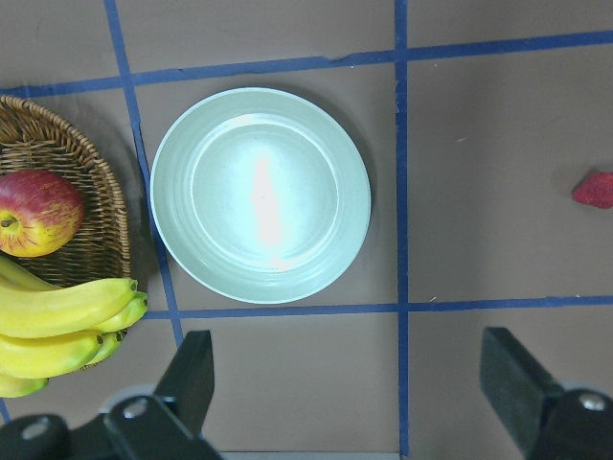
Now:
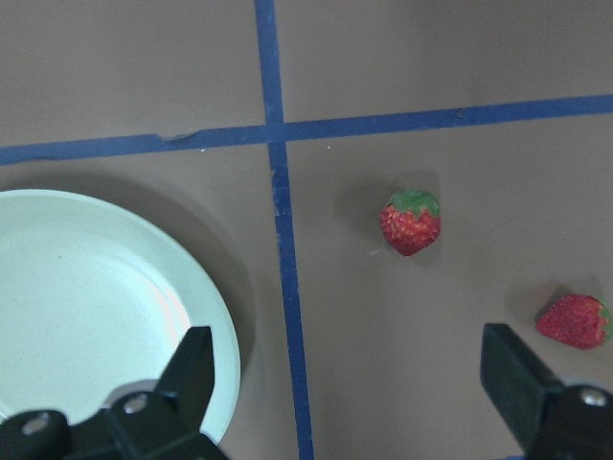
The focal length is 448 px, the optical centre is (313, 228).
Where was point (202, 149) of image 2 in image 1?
[352, 66]
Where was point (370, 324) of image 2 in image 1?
[454, 191]
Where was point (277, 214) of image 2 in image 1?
[397, 111]
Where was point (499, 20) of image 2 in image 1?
out of view
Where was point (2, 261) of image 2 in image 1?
[222, 138]
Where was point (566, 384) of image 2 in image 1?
on the gripper
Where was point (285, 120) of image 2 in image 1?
[408, 46]
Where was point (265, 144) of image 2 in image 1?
[393, 63]
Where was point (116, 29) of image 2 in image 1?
out of view
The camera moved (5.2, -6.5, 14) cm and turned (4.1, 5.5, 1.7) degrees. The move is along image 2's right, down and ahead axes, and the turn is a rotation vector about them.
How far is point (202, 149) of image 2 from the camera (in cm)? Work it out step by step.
Same point in image 1: (352, 66)
Lens distortion: small
Corrected for the turn = (352, 66) rotated by (-4.1, -5.5, -1.7) degrees = (304, 101)
Parallax in x = 304 − 202 = 102 px
Pixels from centre = 304 − 313 = -9 px
Depth = (focal length × move right − pixels from centre × move ahead) / parallax = (448 × 5.2 − (-9) × 14) / 102 = (2329.6 − (-126)) / 102 = 2455.6 / 102 = 24.1 cm
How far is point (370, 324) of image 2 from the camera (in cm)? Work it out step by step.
Same point in image 1: (454, 191)
Lens distortion: small
Corrected for the turn = (454, 191) rotated by (-4.1, -5.5, -1.7) degrees = (407, 220)
Parallax in y = 220 − 324 = -104 px
Pixels from centre = 220 − 228 = -8 px
Depth = (focal length × move down − pixels from centre × move ahead) / parallax = (448 × (-6.5) − (-8) × 14) / (-104) = (-2912 − (-112)) / (-104) = -2800 / (-104) = 26.9 cm
